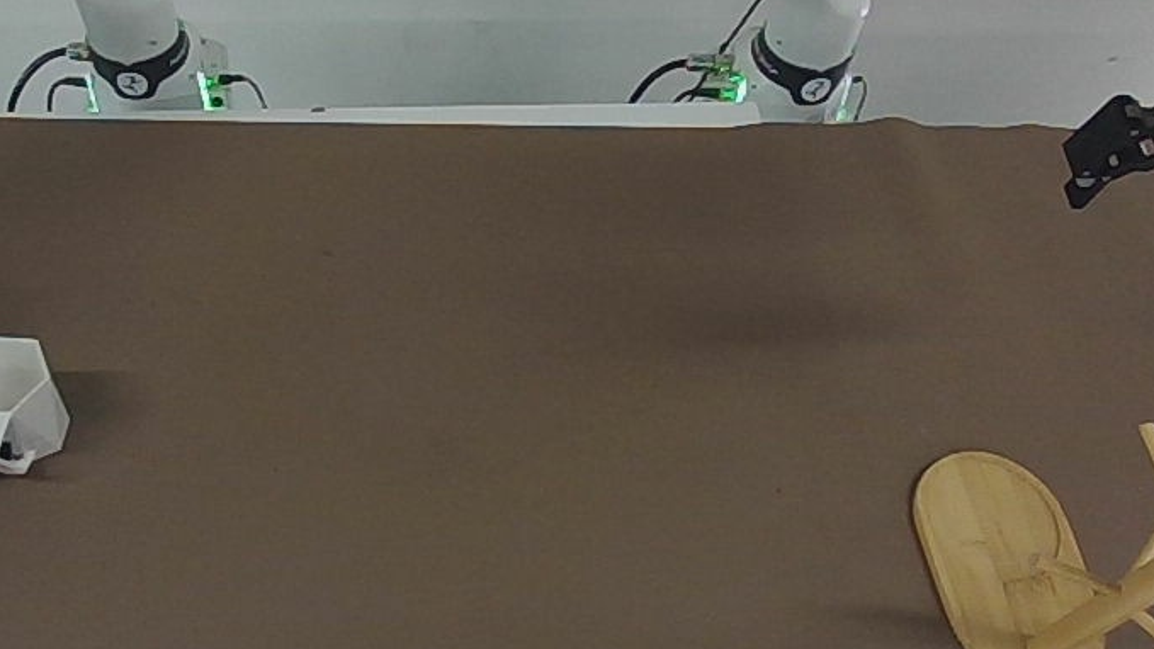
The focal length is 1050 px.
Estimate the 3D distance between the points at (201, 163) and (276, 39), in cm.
78.6
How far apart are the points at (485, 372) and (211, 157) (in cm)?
43.0
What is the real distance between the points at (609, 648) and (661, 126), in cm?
64.3
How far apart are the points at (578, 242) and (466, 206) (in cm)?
13.2
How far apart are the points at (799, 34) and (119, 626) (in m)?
0.990
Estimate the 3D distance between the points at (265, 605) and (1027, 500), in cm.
69.4
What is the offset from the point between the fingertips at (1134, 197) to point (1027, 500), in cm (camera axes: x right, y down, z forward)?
2.6, 25.4, 19.3
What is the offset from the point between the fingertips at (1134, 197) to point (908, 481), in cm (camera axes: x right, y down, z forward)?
-7.6, 23.9, 20.9
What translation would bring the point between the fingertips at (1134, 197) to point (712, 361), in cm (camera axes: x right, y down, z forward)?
-23.8, 12.9, 29.2
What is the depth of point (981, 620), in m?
0.886
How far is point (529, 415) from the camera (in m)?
1.018
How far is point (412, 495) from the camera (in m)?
0.962
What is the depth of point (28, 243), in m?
1.129
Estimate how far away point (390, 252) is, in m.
1.134
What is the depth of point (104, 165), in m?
1.200
